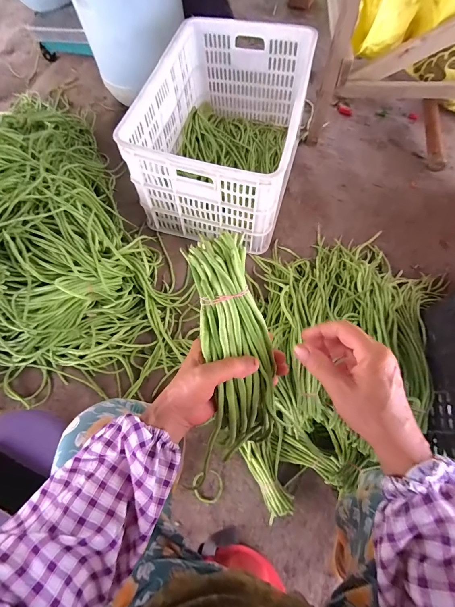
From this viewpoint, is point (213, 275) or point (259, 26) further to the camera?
point (259, 26)

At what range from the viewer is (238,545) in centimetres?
61.2

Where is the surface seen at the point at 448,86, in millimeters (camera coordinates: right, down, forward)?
(718, -707, 950)

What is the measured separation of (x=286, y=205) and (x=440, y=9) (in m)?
0.660

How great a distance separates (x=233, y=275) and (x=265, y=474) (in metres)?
0.549

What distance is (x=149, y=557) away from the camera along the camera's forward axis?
321 millimetres

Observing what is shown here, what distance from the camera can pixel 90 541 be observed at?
24.7 cm

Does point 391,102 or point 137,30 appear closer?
point 137,30

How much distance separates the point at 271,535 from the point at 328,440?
238 millimetres

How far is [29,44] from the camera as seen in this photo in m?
1.480

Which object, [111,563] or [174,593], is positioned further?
[174,593]

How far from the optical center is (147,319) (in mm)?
865

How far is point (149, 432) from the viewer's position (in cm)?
28.6

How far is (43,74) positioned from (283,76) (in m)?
1.181

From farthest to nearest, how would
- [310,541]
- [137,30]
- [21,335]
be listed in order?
[137,30]
[21,335]
[310,541]

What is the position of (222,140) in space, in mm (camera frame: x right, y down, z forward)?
(-19, -560, 1005)

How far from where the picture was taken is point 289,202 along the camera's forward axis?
102.1cm

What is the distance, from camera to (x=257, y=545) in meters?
0.628

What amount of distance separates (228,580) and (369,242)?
91.3 centimetres

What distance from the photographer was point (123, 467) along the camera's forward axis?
27.9 centimetres

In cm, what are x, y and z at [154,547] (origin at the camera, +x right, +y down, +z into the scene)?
(-8.2, 27.6, 33.0)

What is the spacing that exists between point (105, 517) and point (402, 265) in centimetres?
97.8

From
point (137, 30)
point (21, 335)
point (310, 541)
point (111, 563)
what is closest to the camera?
point (111, 563)
